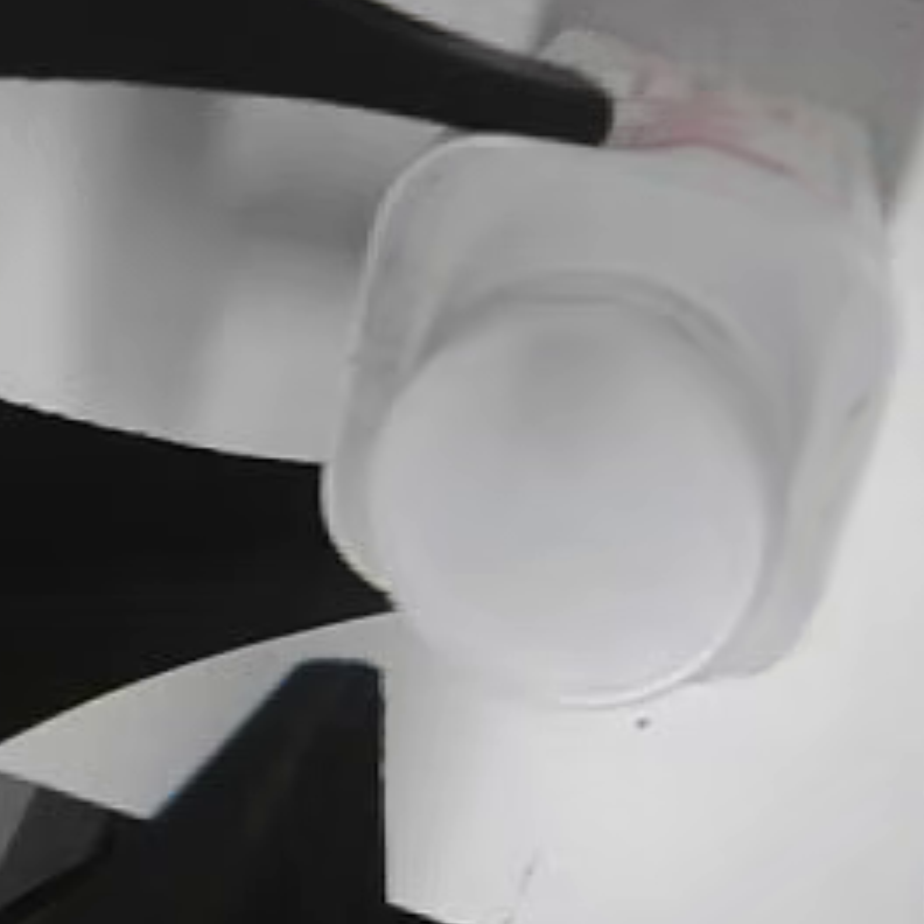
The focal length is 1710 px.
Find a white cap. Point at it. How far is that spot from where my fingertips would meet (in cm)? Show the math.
Where the fingertips would meet: pixel (663, 779), depth ~ 12.1 cm
White cap: pixel (568, 484), depth ~ 15.1 cm
Forward = object depth - fingertip depth = 15.1 - 12.1 = 3.0 cm
Right of the fingertips ~ -0.9 cm
Down from the fingertips ~ -2.0 cm
Total distance = sqrt(forward**2 + right**2 + down**2) = sqrt(3.0**2 + (-0.9)**2 + (-2.0)**2) = 3.7 cm
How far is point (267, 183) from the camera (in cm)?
28.1
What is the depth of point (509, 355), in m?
0.15
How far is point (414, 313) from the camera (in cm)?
17.4
